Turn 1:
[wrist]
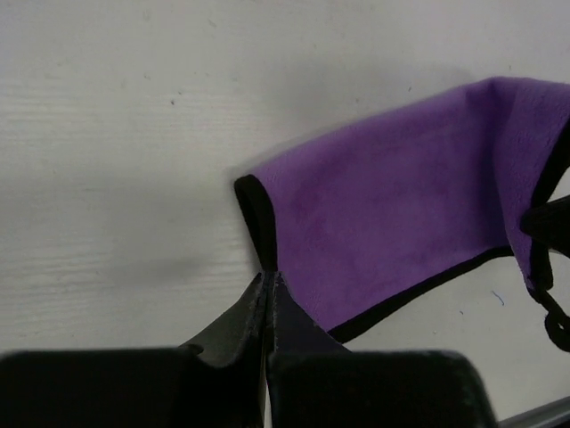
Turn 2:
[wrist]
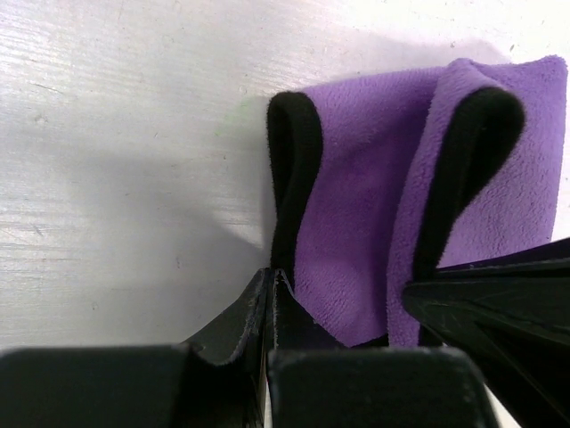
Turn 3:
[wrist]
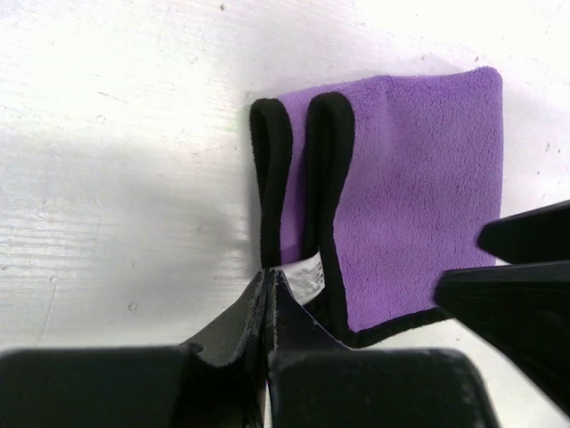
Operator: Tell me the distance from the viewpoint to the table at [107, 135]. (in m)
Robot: 0.146 m
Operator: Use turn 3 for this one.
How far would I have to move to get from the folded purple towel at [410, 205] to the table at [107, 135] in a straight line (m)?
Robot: 0.155 m
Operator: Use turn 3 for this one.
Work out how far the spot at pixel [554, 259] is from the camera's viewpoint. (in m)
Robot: 0.128 m
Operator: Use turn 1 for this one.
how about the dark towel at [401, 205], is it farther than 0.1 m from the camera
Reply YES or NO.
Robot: YES
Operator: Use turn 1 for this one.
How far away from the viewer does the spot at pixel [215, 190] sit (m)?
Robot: 0.208 m
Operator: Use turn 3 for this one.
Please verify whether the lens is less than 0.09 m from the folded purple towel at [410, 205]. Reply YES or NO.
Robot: NO
